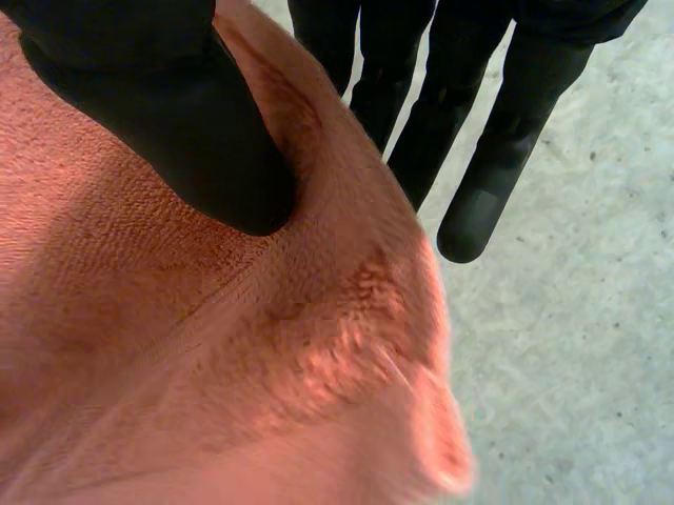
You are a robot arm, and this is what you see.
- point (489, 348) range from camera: 0.639 m
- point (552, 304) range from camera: 0.614 m
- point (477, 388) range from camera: 0.647 m
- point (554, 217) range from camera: 0.606 m
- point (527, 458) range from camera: 0.636 m
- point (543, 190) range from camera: 0.607 m
